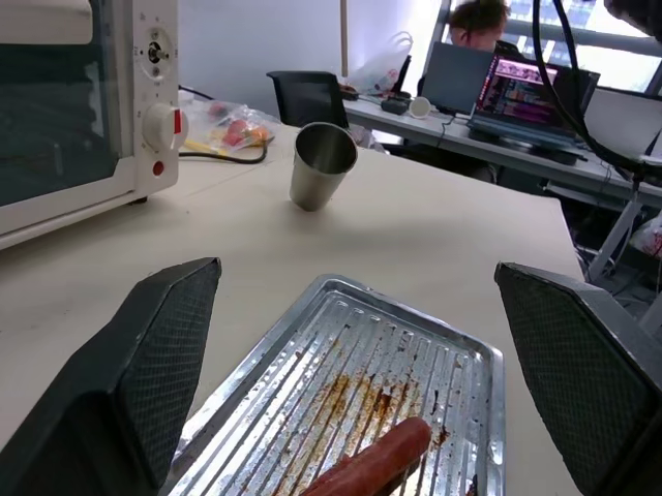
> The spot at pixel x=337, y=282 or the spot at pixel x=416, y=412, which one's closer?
The spot at pixel x=416, y=412 is nearer.
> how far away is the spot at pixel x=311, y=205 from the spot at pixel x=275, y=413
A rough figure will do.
Straight line: 290 millimeters.
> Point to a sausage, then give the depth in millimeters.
x=372, y=467, 187 millimeters
